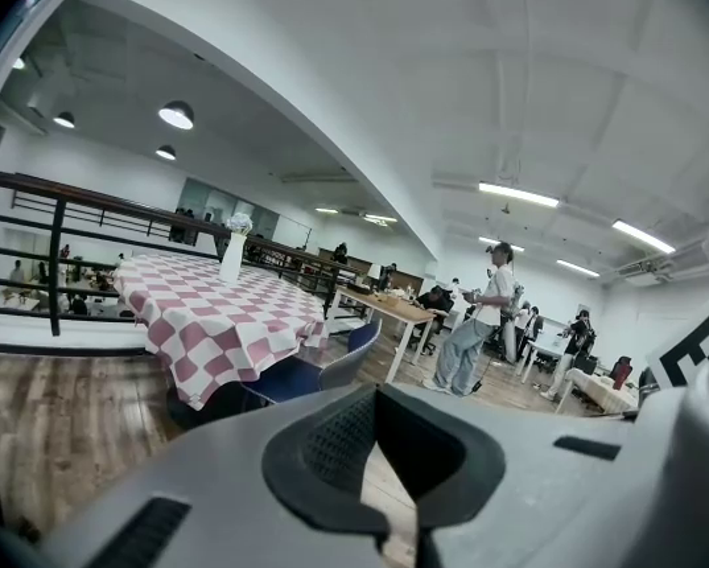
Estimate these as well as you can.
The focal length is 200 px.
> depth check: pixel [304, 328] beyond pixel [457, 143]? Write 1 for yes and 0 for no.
0
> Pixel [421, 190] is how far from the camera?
391 centimetres
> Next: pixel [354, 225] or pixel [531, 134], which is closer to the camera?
pixel [531, 134]
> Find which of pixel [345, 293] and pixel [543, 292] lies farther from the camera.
pixel [543, 292]
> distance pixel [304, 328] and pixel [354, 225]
573 centimetres
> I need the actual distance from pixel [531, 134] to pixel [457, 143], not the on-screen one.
121 centimetres
